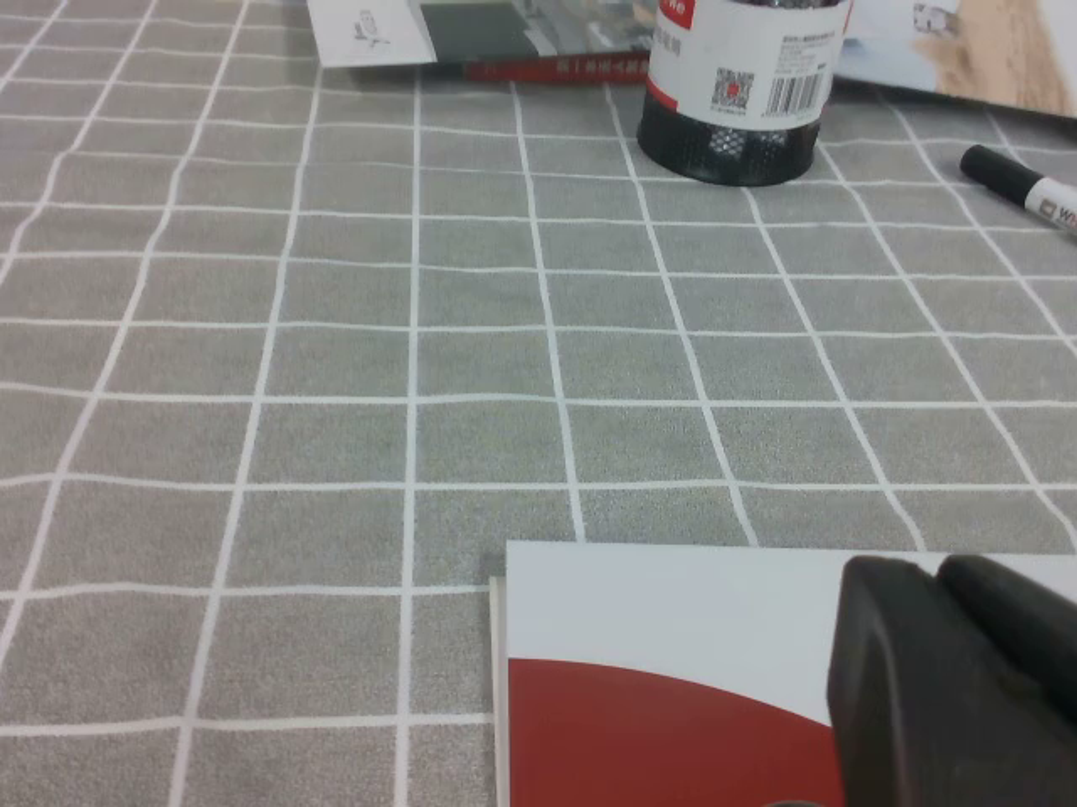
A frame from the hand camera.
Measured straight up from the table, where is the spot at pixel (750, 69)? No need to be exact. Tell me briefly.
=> The spot at pixel (750, 69) is 52 millimetres above the table.
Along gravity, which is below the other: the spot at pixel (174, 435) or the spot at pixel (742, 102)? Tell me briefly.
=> The one that's lower is the spot at pixel (174, 435).
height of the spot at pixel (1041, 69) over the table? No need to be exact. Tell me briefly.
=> Measured up from the table, the spot at pixel (1041, 69) is at 16 millimetres.
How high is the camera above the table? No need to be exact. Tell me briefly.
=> The camera is 214 millimetres above the table.
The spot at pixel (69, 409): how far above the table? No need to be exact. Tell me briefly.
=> Measured up from the table, the spot at pixel (69, 409) is at 0 millimetres.
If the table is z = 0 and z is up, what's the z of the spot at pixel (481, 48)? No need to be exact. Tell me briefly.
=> The spot at pixel (481, 48) is 21 millimetres above the table.
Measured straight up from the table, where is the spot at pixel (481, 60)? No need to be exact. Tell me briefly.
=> Measured up from the table, the spot at pixel (481, 60) is at 18 millimetres.
